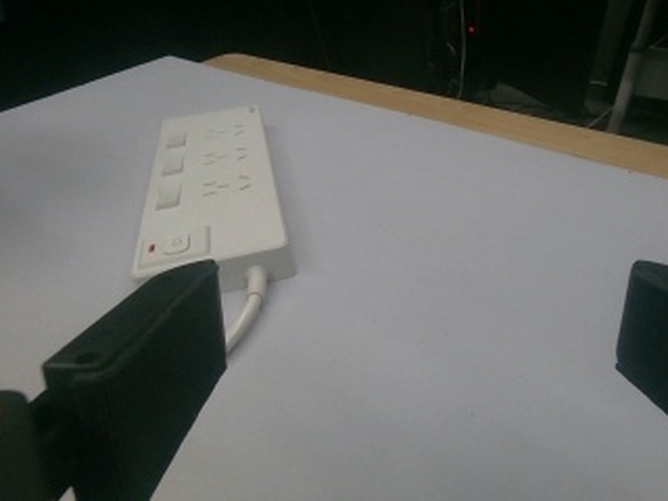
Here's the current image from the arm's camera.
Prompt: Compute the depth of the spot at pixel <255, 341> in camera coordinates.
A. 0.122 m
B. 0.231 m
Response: B.

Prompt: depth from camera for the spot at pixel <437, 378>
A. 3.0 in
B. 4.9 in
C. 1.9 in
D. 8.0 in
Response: D.

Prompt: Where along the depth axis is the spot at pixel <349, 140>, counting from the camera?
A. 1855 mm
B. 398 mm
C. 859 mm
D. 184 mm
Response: B.

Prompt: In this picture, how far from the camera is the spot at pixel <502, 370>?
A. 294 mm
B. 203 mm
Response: B.

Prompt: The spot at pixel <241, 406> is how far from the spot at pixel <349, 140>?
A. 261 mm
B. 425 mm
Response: A.

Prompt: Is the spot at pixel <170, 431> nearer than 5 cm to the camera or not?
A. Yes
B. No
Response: B.

